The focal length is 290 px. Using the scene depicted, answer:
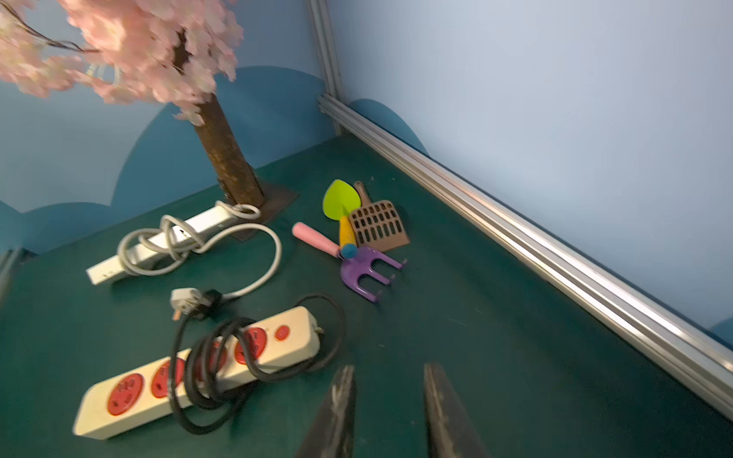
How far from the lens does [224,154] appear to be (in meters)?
0.530

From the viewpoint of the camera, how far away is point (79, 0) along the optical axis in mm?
327

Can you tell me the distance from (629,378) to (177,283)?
62.6 centimetres

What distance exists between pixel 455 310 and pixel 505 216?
13.2 cm

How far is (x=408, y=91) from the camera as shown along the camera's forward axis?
52.4 centimetres

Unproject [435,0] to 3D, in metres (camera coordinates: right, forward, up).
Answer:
(0.095, 0.388, 0.292)

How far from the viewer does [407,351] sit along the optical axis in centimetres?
36.1

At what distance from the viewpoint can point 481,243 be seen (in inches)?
18.23

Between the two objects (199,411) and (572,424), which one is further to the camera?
(199,411)

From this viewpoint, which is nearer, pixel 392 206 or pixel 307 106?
pixel 392 206

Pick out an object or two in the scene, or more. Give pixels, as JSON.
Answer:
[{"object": "black cord", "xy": [192, 377]}]

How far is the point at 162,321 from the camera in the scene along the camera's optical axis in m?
0.458

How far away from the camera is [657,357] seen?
0.805 feet

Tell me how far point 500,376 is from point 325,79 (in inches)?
28.17

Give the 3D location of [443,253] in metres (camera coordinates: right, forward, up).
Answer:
(0.124, 0.461, -0.035)

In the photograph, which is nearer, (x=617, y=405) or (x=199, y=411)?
(x=617, y=405)

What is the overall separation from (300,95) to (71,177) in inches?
19.43

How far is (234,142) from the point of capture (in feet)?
1.779
